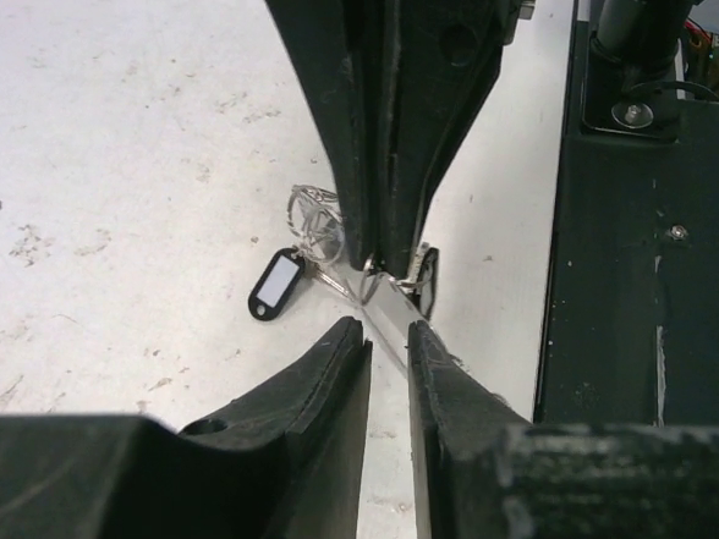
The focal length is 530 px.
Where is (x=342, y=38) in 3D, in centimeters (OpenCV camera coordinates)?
(-0.3, -5.1, 11.6)

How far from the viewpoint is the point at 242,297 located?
34.1 centimetres

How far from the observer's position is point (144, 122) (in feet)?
1.438

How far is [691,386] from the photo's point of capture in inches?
10.95

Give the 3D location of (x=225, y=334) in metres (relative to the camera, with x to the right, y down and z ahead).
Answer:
(-0.080, 0.039, 0.329)

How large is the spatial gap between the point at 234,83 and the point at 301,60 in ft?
1.180

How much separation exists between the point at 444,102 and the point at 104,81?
0.443 metres

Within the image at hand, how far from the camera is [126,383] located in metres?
0.319

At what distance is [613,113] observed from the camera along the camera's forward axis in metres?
0.382

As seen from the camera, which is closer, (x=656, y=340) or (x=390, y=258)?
(x=390, y=258)

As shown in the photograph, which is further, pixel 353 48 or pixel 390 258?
pixel 390 258

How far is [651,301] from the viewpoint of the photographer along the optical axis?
30.8 centimetres

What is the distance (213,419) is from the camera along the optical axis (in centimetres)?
8.1

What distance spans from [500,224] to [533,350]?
0.301 feet

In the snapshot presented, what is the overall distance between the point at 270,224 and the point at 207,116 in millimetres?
128

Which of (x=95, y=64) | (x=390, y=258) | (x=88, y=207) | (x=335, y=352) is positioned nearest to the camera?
(x=335, y=352)

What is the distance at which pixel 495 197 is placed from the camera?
36.2cm

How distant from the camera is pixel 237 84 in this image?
452mm

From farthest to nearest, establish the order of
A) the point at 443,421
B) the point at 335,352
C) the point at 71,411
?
the point at 71,411 → the point at 335,352 → the point at 443,421

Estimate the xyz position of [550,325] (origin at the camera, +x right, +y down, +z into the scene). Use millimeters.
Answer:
(115, 34, 308)

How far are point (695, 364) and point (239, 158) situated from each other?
336mm

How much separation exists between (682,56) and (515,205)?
0.725 feet

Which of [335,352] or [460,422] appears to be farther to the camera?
[335,352]
